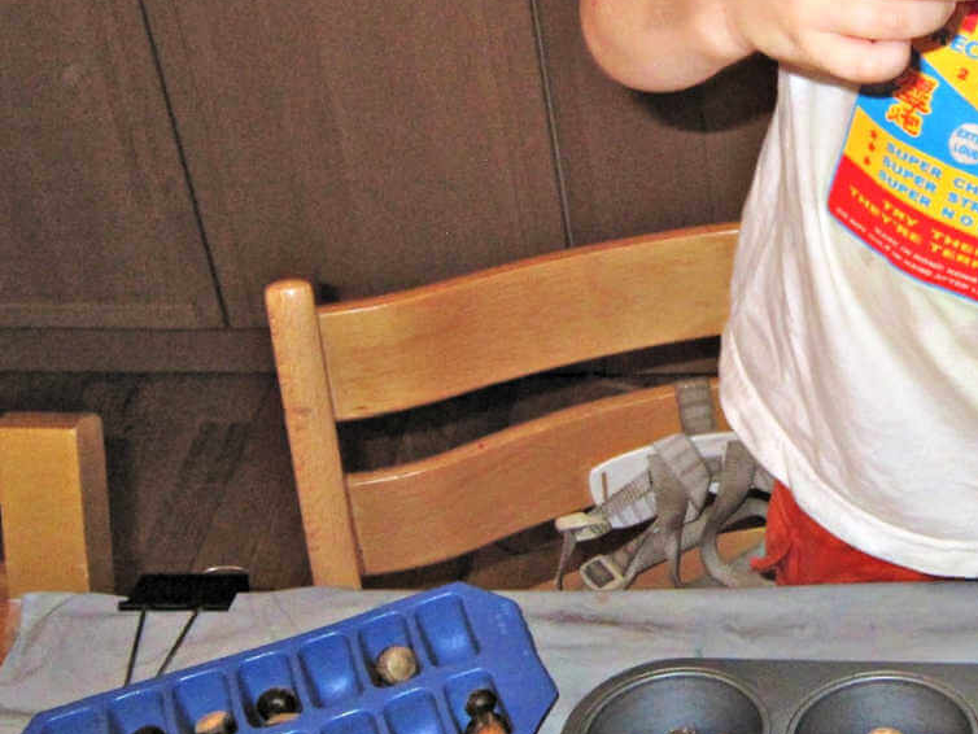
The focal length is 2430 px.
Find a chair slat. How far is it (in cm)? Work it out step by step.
Position in the image: (524, 318)
Opposite edges: (328, 368), (730, 266)
Span in the image = √((730 - 328)² + (368 - 266)²) = 415 px
Real span ≈ 20.8 cm
Distance from the camera = focal length × real span / span in the image = 2430 × 20.8 / 415 = 121.8 cm
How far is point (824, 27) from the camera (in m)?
0.85
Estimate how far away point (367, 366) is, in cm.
117.3
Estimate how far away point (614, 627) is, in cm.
109.0
